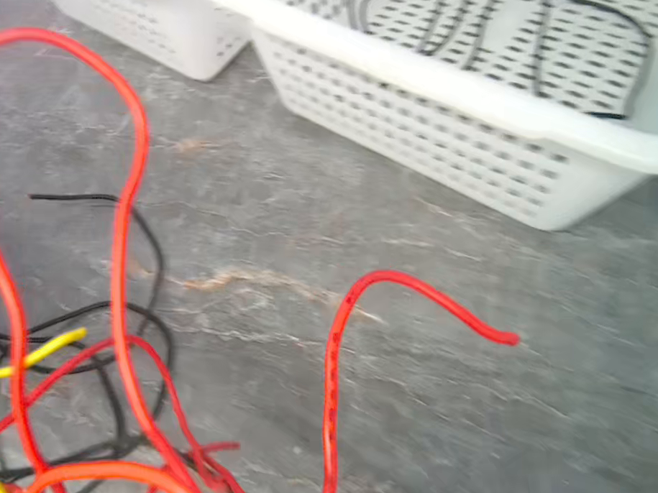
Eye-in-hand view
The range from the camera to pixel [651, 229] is 307 mm.
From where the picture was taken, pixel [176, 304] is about 285 mm away.
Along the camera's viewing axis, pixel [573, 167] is 232 mm out.
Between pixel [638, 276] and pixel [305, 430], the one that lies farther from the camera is pixel [638, 276].
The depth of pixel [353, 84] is 272 mm.
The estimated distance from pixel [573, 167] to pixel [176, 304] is 211 mm.
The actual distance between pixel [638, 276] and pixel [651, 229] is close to 30 mm.
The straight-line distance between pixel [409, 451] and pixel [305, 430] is 52 mm.
